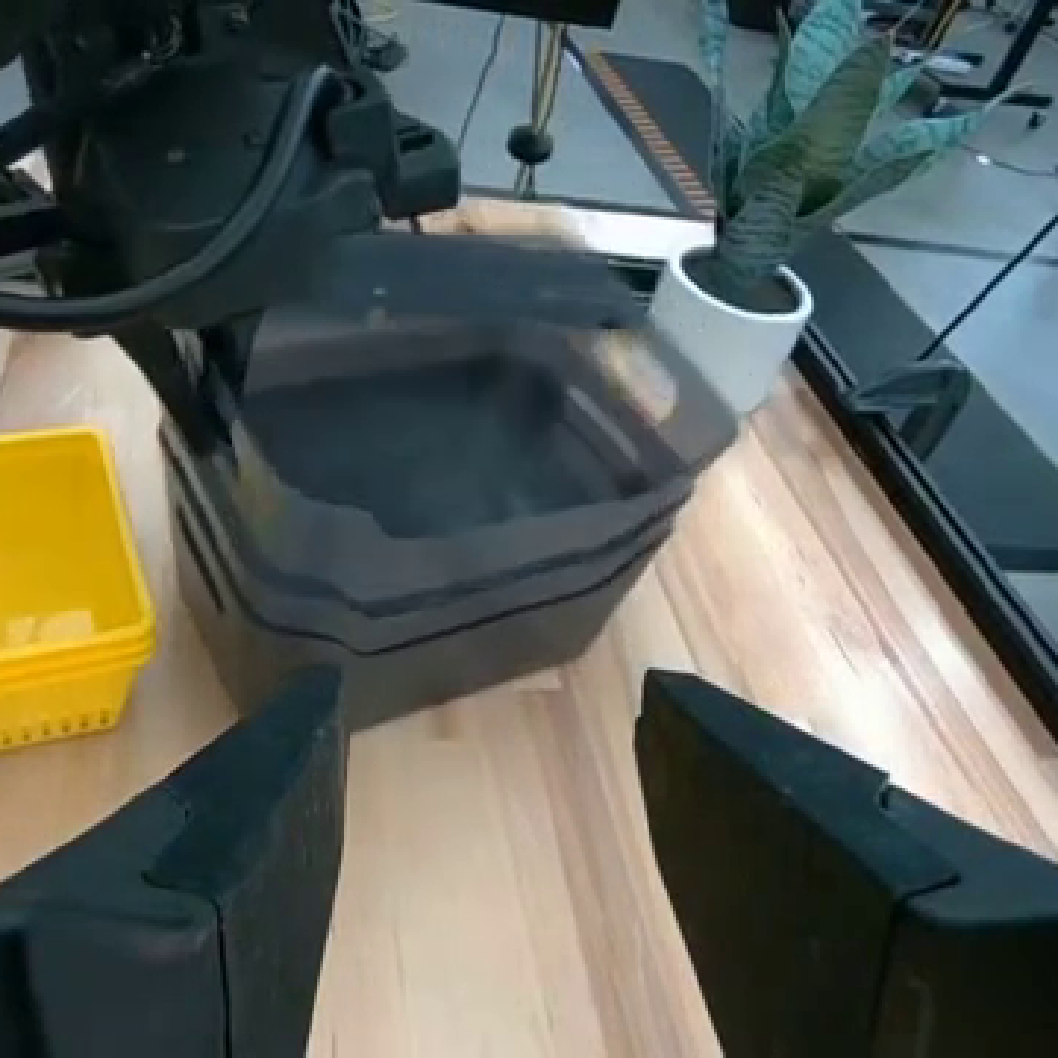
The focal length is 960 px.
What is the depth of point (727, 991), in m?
0.084
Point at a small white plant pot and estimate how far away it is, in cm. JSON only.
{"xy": [736, 342], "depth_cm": 57.7}
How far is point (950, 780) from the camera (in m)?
0.437
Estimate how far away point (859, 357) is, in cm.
233.1
